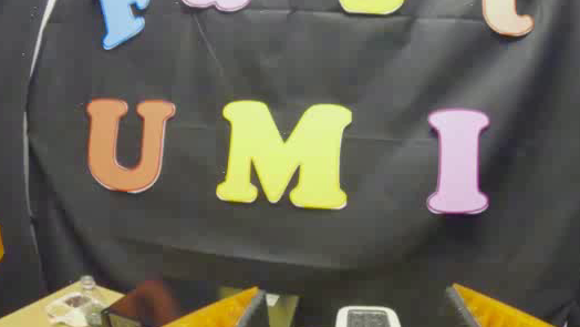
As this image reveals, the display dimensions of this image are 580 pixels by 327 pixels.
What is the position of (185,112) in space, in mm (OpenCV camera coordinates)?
(-304, -162, 981)

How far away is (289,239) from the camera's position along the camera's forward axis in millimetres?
933

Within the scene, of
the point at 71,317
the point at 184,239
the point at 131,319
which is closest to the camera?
the point at 131,319

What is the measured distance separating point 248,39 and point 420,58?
18.88 inches

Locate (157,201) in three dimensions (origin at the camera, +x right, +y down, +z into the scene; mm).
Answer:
(-398, 127, 1004)

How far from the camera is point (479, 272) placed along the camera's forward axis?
817 millimetres

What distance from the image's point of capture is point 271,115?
948mm

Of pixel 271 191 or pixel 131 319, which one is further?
pixel 271 191

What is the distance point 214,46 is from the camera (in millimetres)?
965

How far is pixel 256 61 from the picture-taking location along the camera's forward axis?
0.944 metres

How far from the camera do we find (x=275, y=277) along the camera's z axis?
942mm

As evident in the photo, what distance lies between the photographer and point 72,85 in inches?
41.41

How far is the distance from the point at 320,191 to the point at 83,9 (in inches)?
44.66

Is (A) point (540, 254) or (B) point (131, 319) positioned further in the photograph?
(A) point (540, 254)

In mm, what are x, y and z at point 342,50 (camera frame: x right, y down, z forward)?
(134, -343, 898)

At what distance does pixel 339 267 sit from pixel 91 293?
0.624 meters

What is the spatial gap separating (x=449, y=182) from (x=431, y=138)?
139 millimetres

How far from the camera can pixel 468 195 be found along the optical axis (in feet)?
2.687

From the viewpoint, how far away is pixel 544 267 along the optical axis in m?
0.762

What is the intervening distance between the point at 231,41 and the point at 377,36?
16.21 inches

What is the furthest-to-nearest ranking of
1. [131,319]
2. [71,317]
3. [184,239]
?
1. [184,239]
2. [71,317]
3. [131,319]

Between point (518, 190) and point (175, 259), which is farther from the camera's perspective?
point (175, 259)

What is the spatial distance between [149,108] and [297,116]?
17.70 inches
